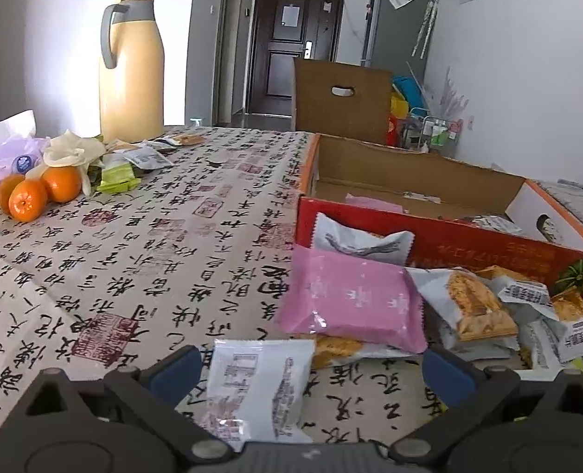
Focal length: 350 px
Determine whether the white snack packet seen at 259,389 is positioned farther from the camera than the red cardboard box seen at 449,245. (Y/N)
N.
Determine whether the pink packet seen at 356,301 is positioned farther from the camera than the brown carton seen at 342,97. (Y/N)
N.
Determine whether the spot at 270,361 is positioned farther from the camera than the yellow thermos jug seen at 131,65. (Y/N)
N.
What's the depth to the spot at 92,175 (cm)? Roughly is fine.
Depth: 43 cm.
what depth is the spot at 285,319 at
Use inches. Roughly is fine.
Somewhere near 8 in.
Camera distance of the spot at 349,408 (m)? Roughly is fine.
Close to 0.18 m.
